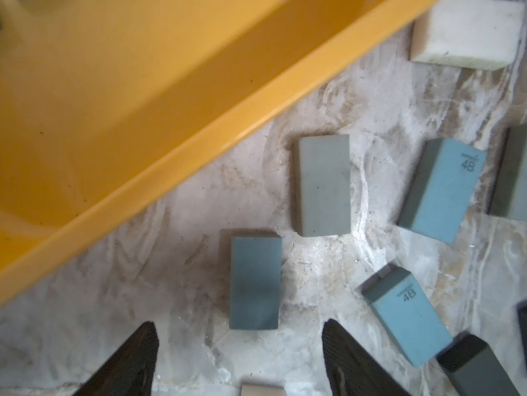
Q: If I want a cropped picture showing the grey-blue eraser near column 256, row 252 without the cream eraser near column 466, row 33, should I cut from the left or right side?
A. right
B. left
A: A
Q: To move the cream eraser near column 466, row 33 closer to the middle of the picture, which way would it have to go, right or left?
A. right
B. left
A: B
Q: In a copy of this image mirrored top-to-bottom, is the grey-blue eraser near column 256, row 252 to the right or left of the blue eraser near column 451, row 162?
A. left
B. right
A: A
